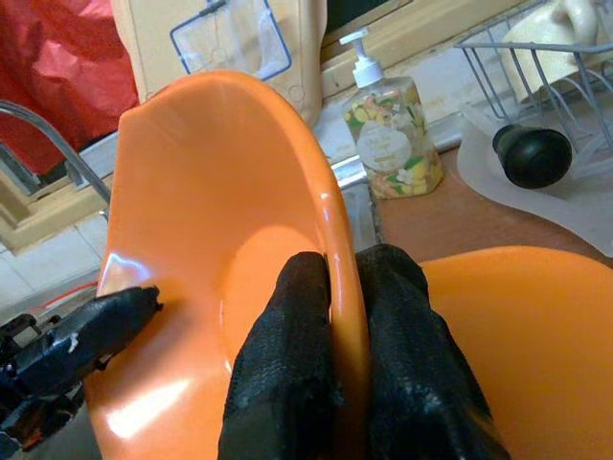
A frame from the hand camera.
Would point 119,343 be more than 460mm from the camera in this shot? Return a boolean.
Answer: false
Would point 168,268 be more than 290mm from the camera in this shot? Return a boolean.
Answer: false
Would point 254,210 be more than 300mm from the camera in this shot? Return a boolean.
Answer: false
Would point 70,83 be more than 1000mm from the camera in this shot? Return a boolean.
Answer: false
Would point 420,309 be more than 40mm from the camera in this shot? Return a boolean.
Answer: true
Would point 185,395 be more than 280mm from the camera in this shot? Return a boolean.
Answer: false
